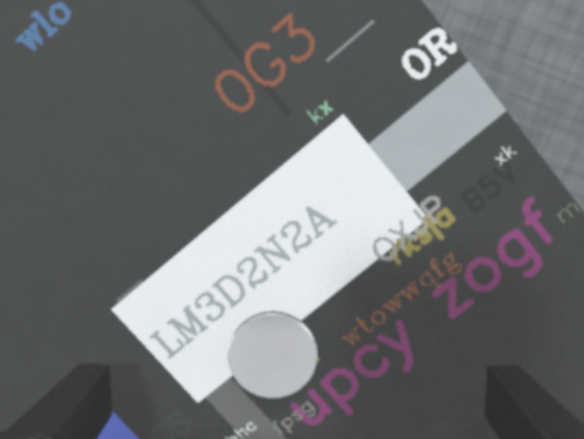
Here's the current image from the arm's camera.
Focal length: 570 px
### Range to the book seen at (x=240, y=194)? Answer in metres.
In camera coordinates, the book seen at (x=240, y=194) has a depth of 0.112 m.

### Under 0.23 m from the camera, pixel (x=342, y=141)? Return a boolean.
True

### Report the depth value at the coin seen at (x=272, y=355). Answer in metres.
The photo places the coin seen at (x=272, y=355) at a depth of 0.115 m.

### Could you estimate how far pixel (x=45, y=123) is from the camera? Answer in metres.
The camera depth at pixel (x=45, y=123) is 0.110 m.

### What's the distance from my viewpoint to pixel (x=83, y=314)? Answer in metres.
The z-distance from the camera to pixel (x=83, y=314) is 0.116 m.

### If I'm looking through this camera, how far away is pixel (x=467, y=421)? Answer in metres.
Pixel (x=467, y=421) has a depth from the camera of 0.120 m.

